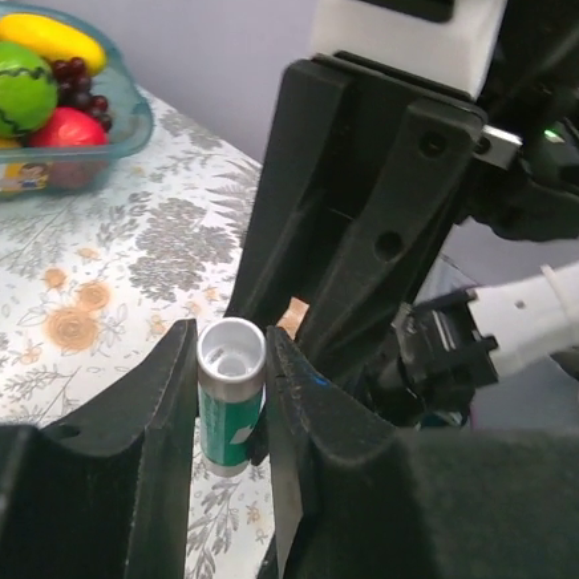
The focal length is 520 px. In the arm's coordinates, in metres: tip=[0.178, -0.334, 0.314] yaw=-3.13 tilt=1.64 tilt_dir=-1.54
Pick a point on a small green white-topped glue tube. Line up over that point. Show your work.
Small green white-topped glue tube: pixel (230, 345)
Going straight down, the gripper lands at: (231, 334)
Offset right in the picture ~ -0.002 m
Offset up in the picture ~ -0.007 m
Picture right, in the arm's axes = (cos(yaw), sin(yaw)) = (cos(-3.13), sin(-3.13)) = (-1.000, -0.012)
Picture up, in the arm's axes = (-sin(yaw), cos(yaw)) = (0.012, -1.000)
Move = offset right * picture right + offset up * picture up = -0.002 * (-1.000, -0.012) + (-0.007) * (0.012, -1.000) = (0.002, 0.007) m
Goal = tip + move = (0.178, -0.334) + (0.002, 0.007) = (0.180, -0.327) m
Distance to move = sqrt(0.002**2 + 0.007**2) = 0.007 m
Lined up to begin with (within 0.02 m)? 0.007 < 0.02, so yes
